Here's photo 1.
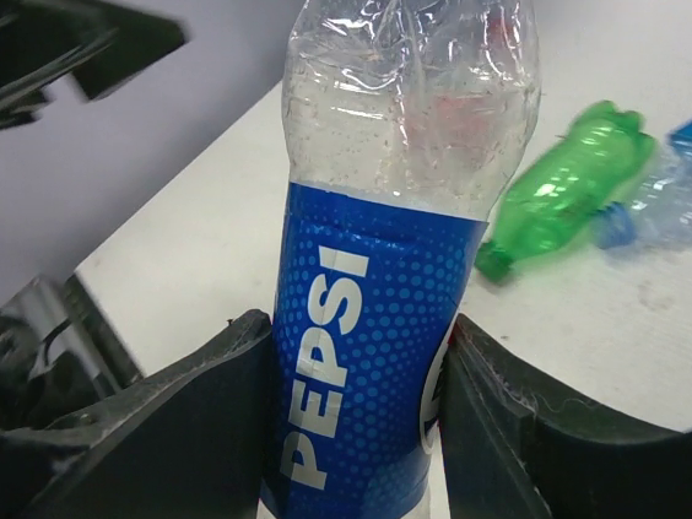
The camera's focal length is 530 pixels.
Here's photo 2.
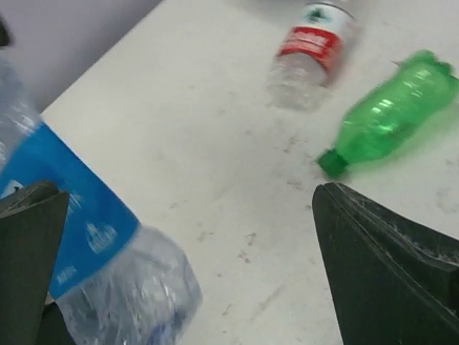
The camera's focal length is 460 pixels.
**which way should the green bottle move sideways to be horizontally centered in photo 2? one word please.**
left

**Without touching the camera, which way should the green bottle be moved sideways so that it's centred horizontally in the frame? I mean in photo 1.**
left

